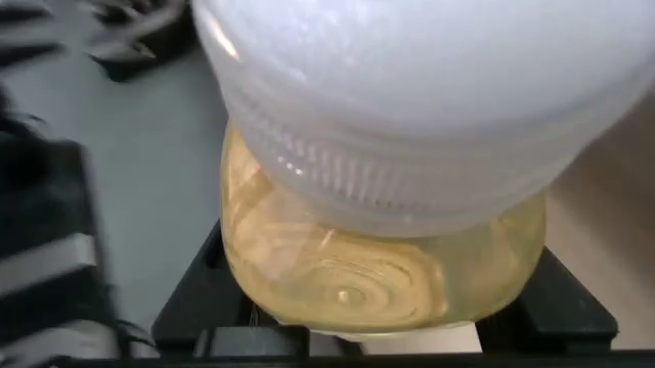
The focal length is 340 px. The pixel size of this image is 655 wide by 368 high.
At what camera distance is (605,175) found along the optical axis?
406 mm

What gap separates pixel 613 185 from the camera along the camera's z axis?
1.305 ft

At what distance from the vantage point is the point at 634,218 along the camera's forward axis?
0.374m

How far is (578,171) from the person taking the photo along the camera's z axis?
41.4cm

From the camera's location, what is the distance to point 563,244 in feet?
1.204

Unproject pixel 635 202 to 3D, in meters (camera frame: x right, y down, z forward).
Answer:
(0.353, 0.024, 0.383)

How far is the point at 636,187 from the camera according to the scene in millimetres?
394

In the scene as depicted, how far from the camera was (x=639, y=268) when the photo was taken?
1.132 feet

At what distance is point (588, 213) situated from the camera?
1.258 feet

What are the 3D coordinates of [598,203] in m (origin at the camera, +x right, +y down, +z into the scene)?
(0.315, 0.026, 0.388)

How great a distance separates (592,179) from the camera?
40.6 centimetres

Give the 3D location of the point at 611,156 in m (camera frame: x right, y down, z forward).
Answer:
(0.357, -0.031, 0.419)
